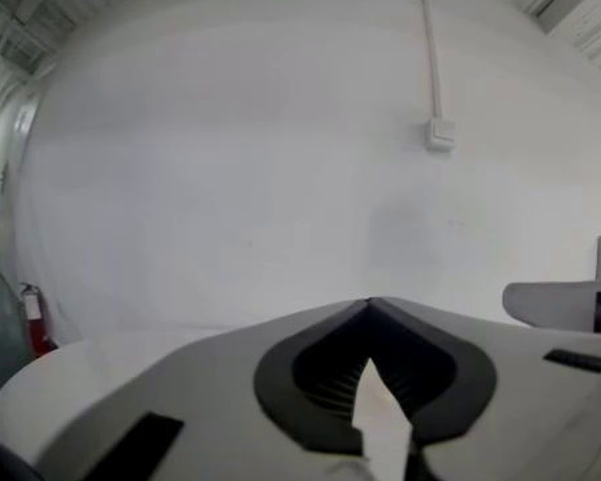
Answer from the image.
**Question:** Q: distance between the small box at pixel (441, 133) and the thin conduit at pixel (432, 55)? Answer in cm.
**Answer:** Approx. 33.2 cm

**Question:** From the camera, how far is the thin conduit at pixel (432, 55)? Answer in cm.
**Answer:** Approx. 39.2 cm

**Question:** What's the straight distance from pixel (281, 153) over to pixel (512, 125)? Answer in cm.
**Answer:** Approx. 81.0 cm

